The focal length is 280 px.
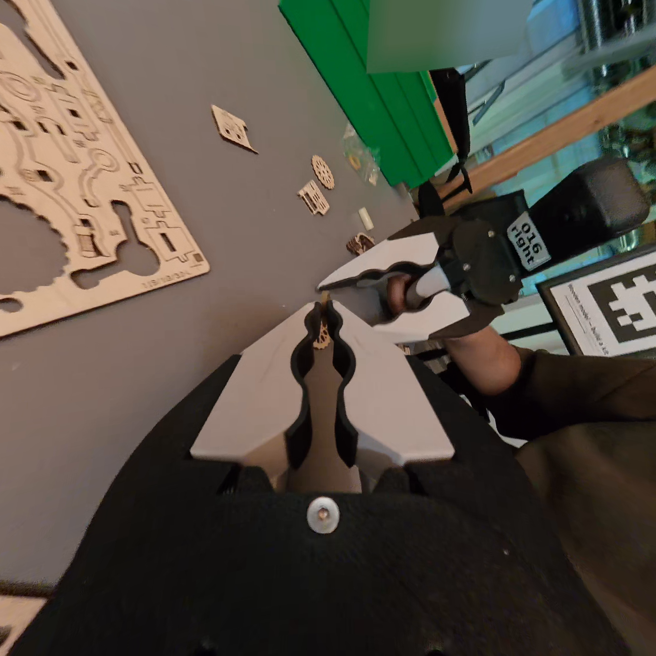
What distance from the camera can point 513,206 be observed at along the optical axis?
209.1 cm

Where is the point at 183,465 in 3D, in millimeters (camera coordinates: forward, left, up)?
(62, 33, -31)

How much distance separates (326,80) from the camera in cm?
36.0

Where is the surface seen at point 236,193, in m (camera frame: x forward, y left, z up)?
(0.175, 0.058, 0.085)

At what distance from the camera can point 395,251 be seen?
208mm

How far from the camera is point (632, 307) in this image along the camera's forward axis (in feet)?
2.055

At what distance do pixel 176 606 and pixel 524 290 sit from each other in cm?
429.2

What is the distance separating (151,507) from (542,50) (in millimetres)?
7537

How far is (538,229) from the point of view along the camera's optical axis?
19.1cm

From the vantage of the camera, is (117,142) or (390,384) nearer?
(390,384)

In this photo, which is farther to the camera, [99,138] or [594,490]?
[594,490]

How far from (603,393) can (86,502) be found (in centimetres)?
45.6

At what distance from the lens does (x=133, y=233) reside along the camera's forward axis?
11.8 cm

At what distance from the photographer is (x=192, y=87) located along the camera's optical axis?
171 millimetres

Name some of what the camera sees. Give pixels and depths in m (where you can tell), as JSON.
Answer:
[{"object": "gear", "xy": [321, 339]}, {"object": "green box", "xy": [372, 89]}, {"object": "thin wooden ring", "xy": [324, 297]}, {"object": "small white cylinder", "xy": [365, 218], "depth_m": 0.320}]

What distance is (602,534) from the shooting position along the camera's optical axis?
0.678 feet

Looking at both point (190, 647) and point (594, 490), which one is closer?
point (190, 647)

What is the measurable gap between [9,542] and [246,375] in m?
0.073
